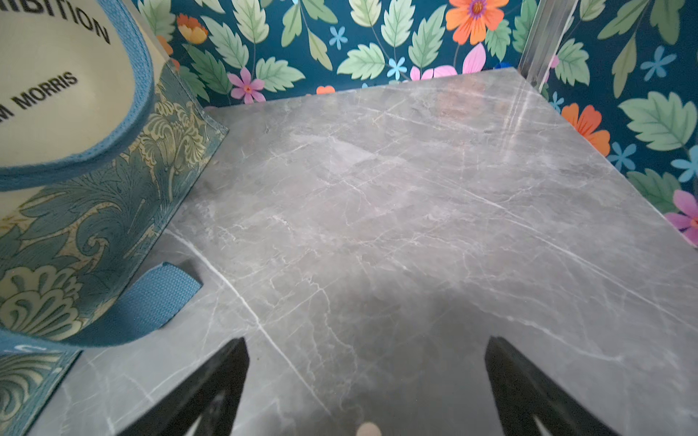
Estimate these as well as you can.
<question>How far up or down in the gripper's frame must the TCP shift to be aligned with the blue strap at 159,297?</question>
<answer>5.1 cm down.</answer>
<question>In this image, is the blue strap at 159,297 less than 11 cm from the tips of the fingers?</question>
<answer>No.</answer>
